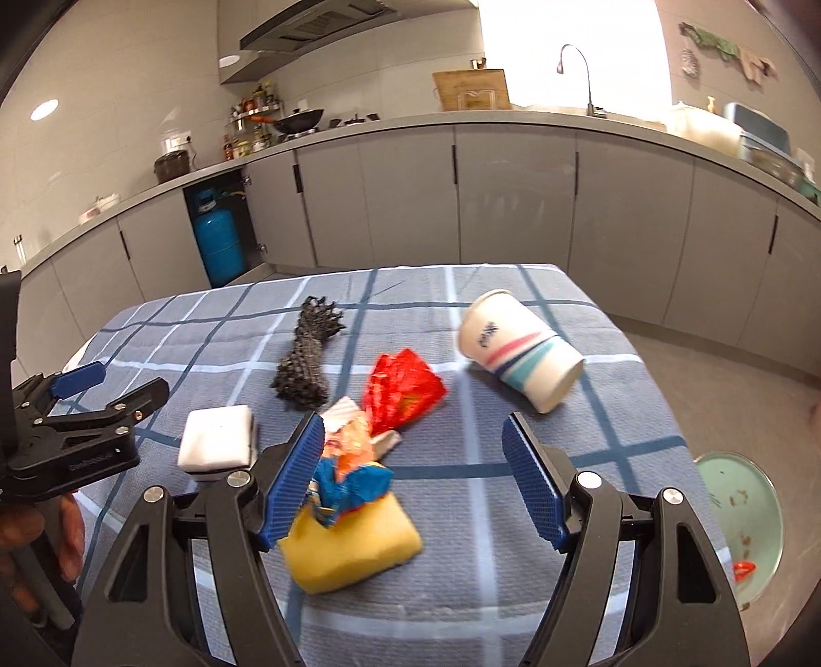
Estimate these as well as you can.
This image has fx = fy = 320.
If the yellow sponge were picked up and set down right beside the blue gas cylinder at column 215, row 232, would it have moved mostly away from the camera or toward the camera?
away from the camera
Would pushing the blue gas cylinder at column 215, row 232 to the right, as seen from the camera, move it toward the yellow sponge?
yes
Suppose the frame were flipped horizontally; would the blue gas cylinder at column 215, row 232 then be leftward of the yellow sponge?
no
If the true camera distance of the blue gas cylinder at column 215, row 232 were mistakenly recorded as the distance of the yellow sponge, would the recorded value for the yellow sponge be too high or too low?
too high
